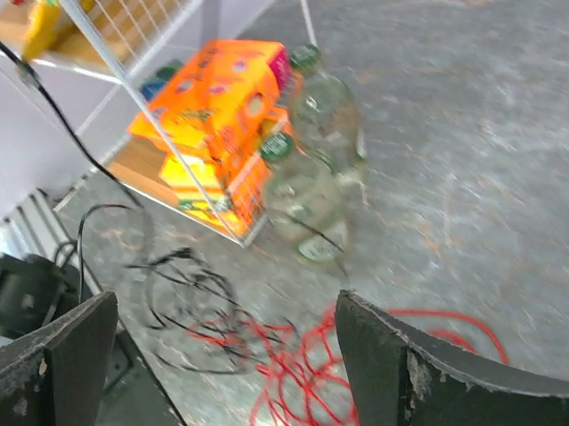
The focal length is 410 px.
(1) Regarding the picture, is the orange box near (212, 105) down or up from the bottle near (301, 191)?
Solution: Up.
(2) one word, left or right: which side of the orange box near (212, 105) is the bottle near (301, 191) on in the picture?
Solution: Right.
